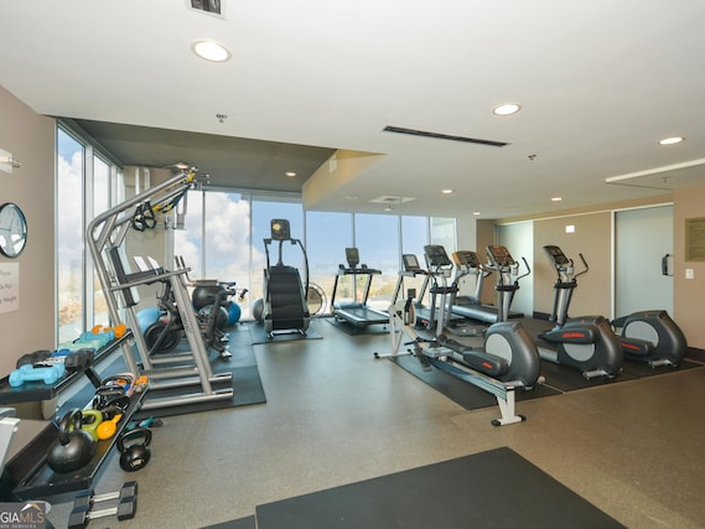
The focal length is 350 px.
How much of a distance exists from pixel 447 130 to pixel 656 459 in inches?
109

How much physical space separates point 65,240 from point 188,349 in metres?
2.32

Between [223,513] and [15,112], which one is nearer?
[223,513]

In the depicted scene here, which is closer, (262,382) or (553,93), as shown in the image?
(553,93)

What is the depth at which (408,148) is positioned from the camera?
10.7 ft

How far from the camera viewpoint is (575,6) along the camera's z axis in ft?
4.61

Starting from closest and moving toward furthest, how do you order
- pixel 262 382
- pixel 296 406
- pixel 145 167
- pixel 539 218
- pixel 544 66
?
1. pixel 544 66
2. pixel 296 406
3. pixel 262 382
4. pixel 145 167
5. pixel 539 218

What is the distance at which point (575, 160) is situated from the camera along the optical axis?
3602mm

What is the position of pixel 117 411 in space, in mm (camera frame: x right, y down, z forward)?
(-1418, 890, 2178)

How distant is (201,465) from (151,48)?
8.14 ft

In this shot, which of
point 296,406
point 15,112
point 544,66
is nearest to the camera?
point 544,66

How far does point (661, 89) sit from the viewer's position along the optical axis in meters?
2.08

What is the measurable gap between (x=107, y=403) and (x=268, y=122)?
2.19m

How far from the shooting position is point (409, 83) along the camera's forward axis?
2.07 m

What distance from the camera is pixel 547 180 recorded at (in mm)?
4495

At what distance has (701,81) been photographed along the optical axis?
6.46 ft

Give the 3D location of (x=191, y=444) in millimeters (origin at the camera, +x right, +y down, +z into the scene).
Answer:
(-1189, 1331, 2655)

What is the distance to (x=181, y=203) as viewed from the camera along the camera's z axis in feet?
19.8

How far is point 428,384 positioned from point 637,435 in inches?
69.7

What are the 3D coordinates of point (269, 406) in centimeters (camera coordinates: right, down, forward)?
(-76, 132, 329)

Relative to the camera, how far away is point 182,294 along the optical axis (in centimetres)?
326

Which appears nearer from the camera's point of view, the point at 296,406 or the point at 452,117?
the point at 452,117

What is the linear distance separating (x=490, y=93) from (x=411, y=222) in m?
6.98
